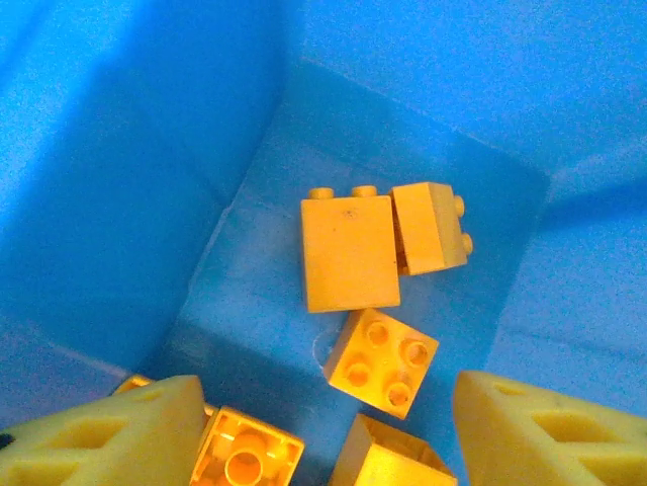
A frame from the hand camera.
the orange-yellow legos near (370,290) z-depth = 135 mm
point (5,116) z-depth = 54 mm
point (282,256) to the orange-yellow legos near (370,290) dist = 45 mm
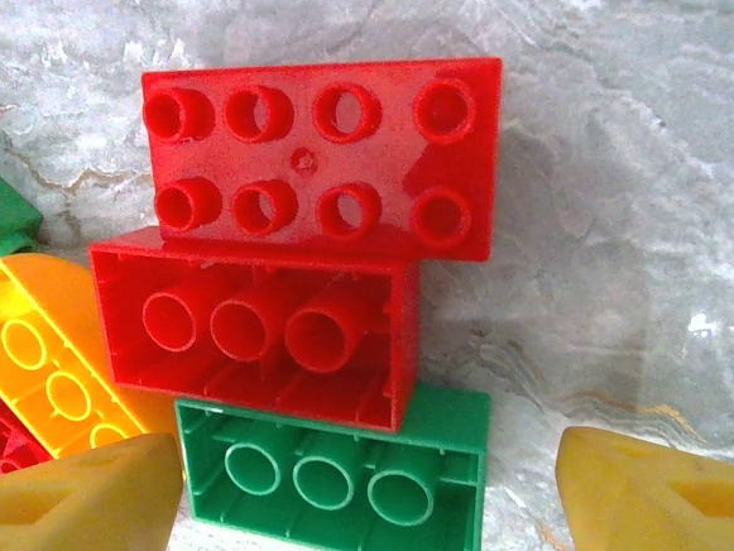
the green brick near (337,470) z-depth = 106 mm
point (487,124) z-depth = 75 mm
the green brick near (337,470) to point (682,36) dist = 103 mm
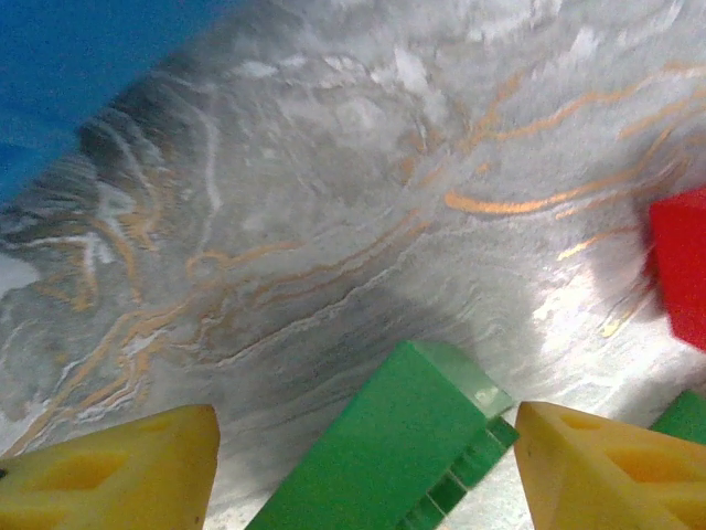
point (331,120) z-depth = 90 mm
the bench near (331,222) z-depth = 95 mm
the bench near (331,222) to the green brick near (386,447) dist = 47 mm
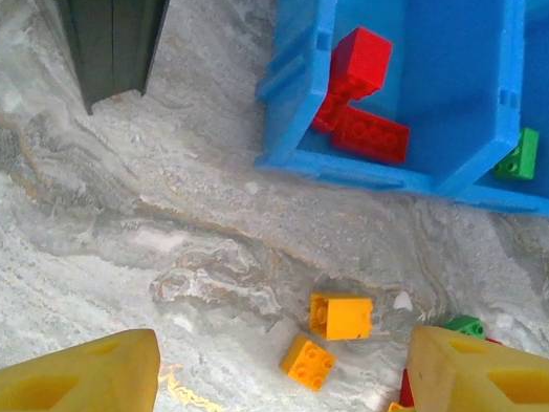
point (209,133) z-depth = 320 mm
the dark block near (109,18) z-depth = 171 mm
the dark block near (109,18) to point (484,274) dist = 406 mm
